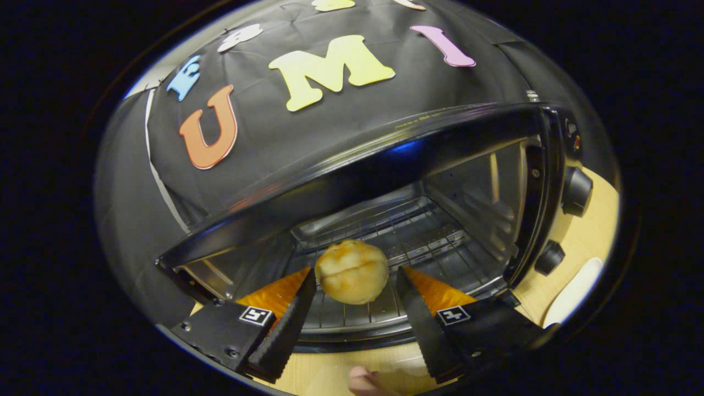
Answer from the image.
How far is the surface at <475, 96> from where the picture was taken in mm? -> 391 millimeters
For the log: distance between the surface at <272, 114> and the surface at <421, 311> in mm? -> 577 millimeters
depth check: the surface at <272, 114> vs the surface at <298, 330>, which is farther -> the surface at <272, 114>
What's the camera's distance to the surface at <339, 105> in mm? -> 430 millimeters
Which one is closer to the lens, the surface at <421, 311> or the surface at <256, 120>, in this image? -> the surface at <421, 311>
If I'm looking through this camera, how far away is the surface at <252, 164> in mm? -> 468 millimeters
